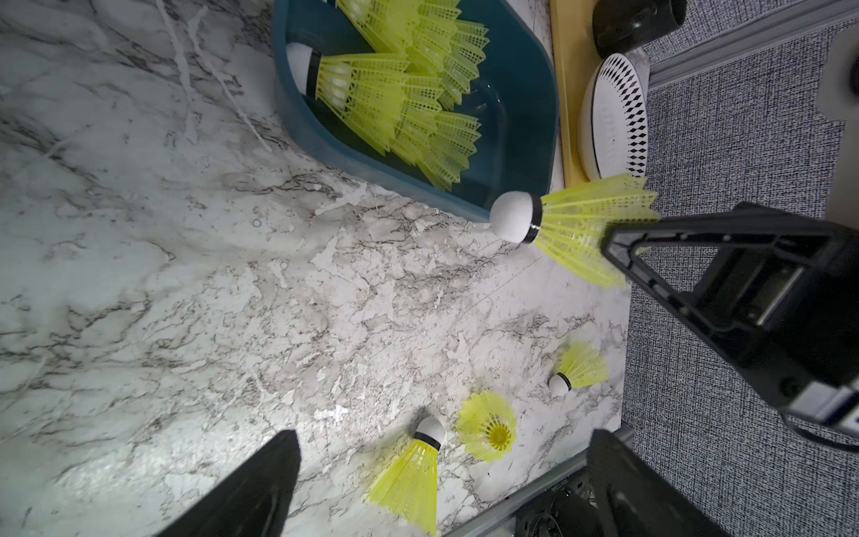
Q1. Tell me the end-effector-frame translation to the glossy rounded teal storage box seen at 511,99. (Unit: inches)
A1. Roughly 3.0 inches right, 3.9 inches up and 11.6 inches forward.

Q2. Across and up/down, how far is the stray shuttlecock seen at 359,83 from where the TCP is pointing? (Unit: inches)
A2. Just 2.0 inches left and 4.1 inches up.

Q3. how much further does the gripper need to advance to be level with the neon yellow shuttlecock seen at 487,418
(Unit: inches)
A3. 6.5 inches in the pointing direction.

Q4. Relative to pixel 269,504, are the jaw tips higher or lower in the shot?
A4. The jaw tips are higher in the shot.

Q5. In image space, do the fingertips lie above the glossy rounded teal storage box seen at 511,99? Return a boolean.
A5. False.

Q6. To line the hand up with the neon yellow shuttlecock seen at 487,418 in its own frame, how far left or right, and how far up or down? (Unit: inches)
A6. In the tool frame, pointing the fingers straight at the neon yellow shuttlecock seen at 487,418 calls for a shift of 2.2 inches right and 7.6 inches down.

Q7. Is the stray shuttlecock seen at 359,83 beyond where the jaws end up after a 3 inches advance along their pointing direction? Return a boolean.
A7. True

